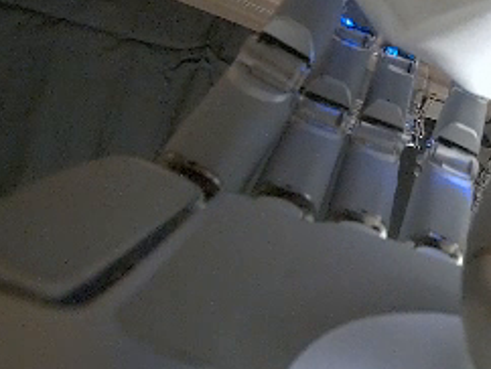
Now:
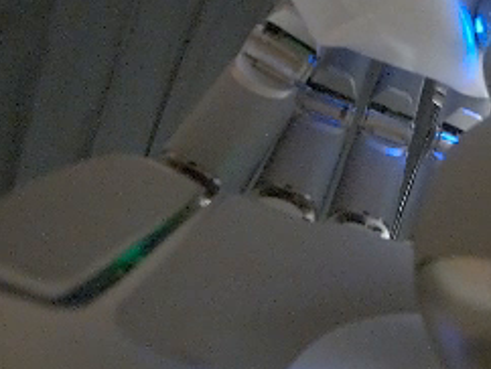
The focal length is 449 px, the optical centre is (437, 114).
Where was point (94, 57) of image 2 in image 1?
[75, 156]
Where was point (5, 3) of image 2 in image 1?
out of view
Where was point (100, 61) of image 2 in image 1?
[81, 159]
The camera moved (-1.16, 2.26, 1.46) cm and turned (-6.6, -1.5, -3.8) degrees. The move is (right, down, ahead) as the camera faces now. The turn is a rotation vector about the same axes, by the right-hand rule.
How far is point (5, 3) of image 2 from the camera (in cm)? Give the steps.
Match in image 1: out of view, so can't triangulate
Estimated depth ≈ 58.1 cm
